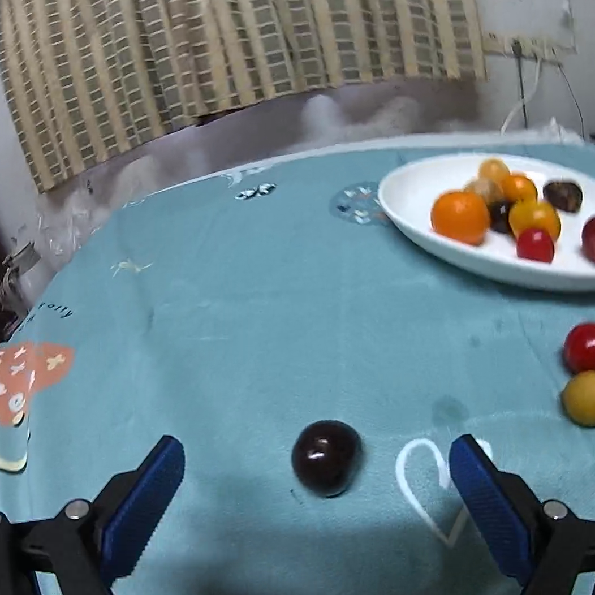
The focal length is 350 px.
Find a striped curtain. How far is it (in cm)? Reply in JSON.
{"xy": [232, 55], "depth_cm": 61.0}
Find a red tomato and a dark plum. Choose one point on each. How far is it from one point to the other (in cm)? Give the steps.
Red tomato: at (590, 348), depth: about 13.5 cm
Dark plum: at (327, 464), depth: about 12.6 cm
Gap in the image plane: about 14.1 cm
Depth gap = 13.5 - 12.6 = 0.9 cm
Straight-line distance = sqrt(gap in the image plane^2 + depth gap^2) = sqrt(14.1^2 + 0.9^2) = 14.1 cm
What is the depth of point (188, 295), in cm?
26.6
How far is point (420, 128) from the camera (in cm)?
90.7
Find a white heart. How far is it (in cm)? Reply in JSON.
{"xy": [436, 490], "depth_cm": 12.8}
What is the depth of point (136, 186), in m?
0.970
